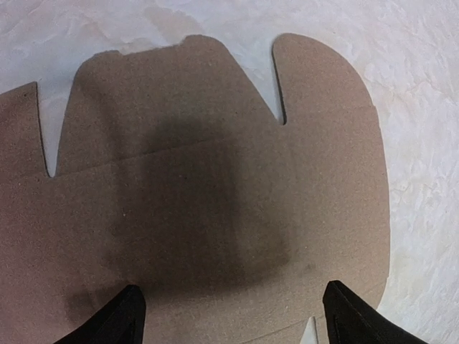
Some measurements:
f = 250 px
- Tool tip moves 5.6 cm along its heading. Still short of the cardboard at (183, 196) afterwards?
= Nope.
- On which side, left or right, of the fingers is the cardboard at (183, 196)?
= left
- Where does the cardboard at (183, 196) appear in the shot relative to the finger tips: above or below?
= Above.
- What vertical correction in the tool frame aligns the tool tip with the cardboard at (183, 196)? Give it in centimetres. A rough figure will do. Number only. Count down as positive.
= -3
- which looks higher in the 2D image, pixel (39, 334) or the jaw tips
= The jaw tips.
